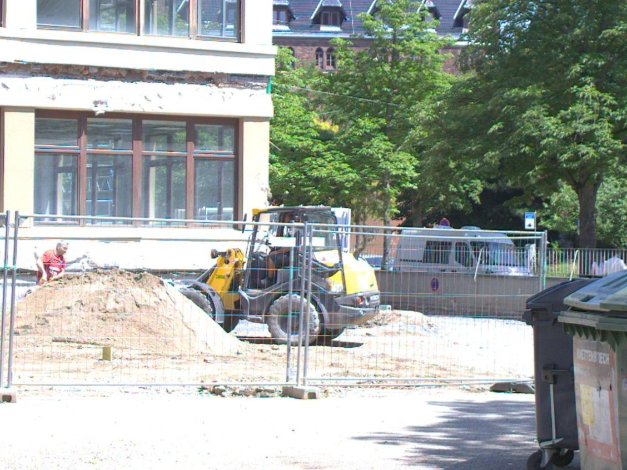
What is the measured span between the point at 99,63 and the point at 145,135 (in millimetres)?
7523

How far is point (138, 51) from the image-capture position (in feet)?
137

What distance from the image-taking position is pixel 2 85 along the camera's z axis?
132ft

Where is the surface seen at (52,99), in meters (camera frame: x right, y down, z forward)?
(-5.61, -2.91, 40.79)

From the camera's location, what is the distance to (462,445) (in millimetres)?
16451

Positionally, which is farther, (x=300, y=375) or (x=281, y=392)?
(x=300, y=375)

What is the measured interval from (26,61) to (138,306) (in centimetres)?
1081

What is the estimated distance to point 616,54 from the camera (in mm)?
52253

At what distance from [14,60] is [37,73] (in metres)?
0.63

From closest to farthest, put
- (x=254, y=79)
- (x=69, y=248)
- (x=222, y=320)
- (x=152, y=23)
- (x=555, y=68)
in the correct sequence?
1. (x=222, y=320)
2. (x=69, y=248)
3. (x=254, y=79)
4. (x=152, y=23)
5. (x=555, y=68)

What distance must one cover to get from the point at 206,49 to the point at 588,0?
48.0 ft

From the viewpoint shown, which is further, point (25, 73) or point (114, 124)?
point (114, 124)

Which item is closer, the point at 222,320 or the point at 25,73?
the point at 222,320

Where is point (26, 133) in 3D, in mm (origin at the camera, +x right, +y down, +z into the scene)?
(-6154, -2168, 40606)

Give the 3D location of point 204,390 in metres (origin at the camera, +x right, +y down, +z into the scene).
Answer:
(-1.29, 1.82, 22.42)

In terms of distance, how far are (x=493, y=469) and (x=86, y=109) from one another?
2823cm

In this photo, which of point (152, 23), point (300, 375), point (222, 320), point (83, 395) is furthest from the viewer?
point (152, 23)

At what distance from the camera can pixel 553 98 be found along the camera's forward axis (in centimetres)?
5232

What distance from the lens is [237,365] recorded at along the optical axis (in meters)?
26.7

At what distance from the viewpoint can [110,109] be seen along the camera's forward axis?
4172 cm

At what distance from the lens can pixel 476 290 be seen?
52.5m

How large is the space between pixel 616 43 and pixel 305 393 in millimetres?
33693

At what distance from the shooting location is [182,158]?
4288 cm
